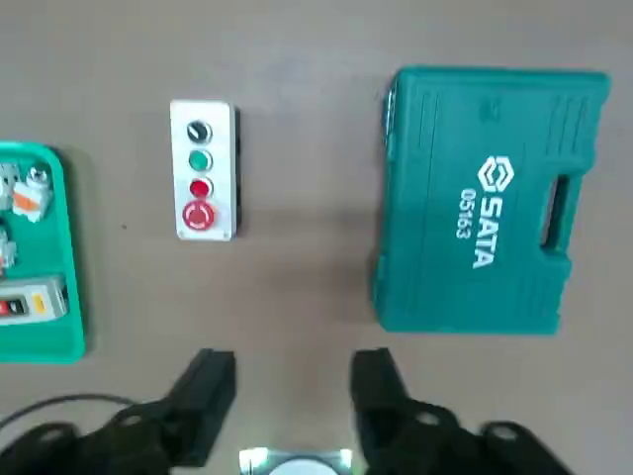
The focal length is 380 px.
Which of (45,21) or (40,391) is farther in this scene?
(40,391)

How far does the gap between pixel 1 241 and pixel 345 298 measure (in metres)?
0.507

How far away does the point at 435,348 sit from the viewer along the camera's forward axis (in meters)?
0.614

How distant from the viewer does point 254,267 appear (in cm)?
57.6

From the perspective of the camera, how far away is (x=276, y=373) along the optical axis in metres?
0.626

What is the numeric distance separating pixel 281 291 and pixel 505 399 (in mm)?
422

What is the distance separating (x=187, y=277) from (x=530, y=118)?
51.4cm

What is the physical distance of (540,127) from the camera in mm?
459

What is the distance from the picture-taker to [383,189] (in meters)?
0.543

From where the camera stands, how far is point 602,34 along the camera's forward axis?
1.614 feet

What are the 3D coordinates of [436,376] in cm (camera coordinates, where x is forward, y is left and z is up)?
(62.8, -19.3, -22.2)

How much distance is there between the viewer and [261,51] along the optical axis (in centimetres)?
49.6

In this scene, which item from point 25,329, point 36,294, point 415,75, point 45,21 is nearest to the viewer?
point 415,75

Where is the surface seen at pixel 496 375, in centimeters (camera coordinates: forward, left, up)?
(62.8, -29.2, -22.1)

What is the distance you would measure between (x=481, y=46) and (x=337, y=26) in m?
0.188

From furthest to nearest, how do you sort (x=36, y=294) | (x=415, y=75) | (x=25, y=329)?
(x=25, y=329) → (x=36, y=294) → (x=415, y=75)

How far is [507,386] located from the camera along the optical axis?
2.079 feet

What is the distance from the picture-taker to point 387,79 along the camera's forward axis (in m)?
0.505

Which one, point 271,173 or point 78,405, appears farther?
point 78,405

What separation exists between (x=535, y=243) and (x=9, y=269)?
75.9 centimetres

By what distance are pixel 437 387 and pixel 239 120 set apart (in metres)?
0.522

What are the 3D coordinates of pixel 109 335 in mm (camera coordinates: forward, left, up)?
(609, 337, -151)

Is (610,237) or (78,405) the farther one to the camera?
(78,405)
